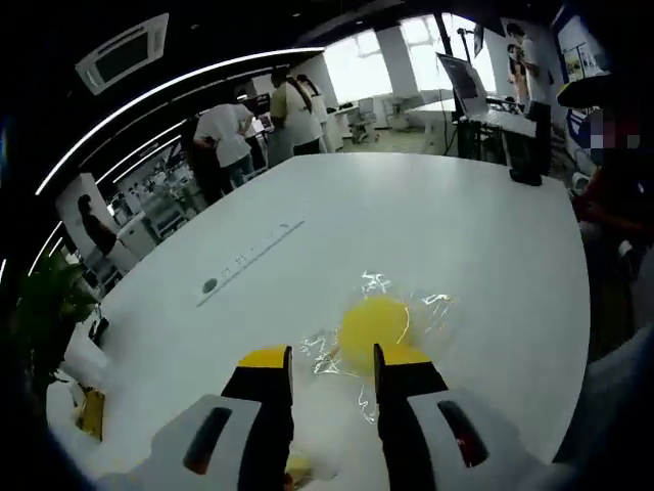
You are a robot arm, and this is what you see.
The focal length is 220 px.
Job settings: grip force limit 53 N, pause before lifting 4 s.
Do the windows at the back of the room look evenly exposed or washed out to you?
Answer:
They look washed out, with bright light coming through them.
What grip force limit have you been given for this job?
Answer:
My grip force limit is 53 N.
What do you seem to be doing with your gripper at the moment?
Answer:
Reaching for a round yellow item
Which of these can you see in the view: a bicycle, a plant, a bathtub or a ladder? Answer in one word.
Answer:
Plant
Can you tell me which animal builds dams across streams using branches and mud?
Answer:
Beavers build dams across streams with branches and mud.
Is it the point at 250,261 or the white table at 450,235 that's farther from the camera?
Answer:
The point at 250,261.
